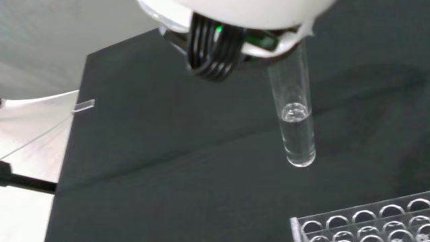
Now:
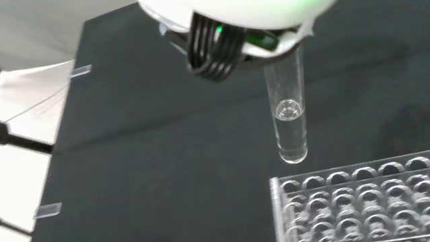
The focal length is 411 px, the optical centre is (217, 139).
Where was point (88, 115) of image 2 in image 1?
[92, 151]
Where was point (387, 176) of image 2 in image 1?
[414, 212]
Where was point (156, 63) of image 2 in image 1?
[161, 96]
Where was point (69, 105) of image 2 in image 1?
[72, 141]
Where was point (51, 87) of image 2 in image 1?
[53, 118]
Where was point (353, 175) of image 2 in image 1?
[380, 213]
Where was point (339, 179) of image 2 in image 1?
[364, 217]
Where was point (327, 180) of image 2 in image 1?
[352, 219]
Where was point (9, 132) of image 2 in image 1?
[12, 173]
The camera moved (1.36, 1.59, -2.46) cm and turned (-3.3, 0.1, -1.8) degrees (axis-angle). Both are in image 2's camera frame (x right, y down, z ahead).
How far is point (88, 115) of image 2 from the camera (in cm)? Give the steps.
Match in image 1: (92, 151)
Lens distortion: small
Without the rotation = (92, 151) rotated by (3.3, -0.1, 1.8) degrees = (91, 123)
Shift in y = 123 − 115 = 8 px, too small to triangulate
Estimated depth ≈ 72.2 cm
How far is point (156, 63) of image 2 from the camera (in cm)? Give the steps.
Match in image 1: (161, 96)
Lens distortion: small
Without the rotation = (161, 96) rotated by (3.3, -0.1, 1.8) degrees = (162, 70)
Shift in y = 70 − 63 = 7 px, too small to triangulate
Estimated depth ≈ 72.6 cm
